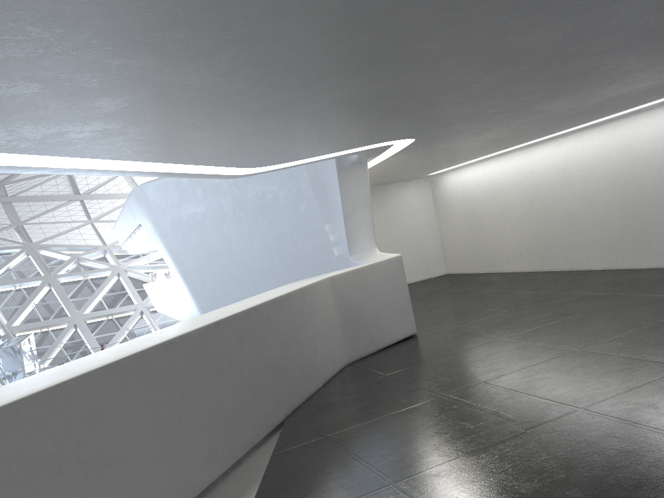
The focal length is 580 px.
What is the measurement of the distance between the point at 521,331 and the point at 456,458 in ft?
17.3

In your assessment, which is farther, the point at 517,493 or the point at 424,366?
the point at 424,366

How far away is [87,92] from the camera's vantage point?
4.25 m

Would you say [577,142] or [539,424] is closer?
[539,424]

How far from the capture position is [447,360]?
9466 mm

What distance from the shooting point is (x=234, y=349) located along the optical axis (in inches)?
285

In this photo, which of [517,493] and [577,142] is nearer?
[517,493]

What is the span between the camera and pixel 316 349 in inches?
375

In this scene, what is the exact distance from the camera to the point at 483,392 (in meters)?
7.51

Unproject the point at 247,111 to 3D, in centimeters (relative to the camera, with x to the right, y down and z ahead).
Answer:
(-86, -140, 586)

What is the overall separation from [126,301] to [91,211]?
8.79m

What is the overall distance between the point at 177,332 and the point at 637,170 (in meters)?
12.4

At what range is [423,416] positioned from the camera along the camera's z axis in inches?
278

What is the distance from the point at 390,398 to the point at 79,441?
14.4 ft

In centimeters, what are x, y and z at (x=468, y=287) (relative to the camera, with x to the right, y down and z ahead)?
(416, 117, 1751)

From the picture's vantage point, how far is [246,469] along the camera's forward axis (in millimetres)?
6787

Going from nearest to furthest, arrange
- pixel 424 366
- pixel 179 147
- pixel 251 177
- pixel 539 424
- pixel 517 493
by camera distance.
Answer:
pixel 517 493 → pixel 539 424 → pixel 179 147 → pixel 424 366 → pixel 251 177

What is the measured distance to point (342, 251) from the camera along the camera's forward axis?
48.9 ft

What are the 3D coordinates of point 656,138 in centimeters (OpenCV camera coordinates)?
(765, -260, 1355)

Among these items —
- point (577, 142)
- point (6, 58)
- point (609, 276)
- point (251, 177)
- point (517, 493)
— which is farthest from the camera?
point (251, 177)

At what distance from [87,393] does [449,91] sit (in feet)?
17.7

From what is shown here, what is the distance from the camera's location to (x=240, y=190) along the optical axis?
18.4 metres

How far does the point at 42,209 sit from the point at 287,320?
4640cm
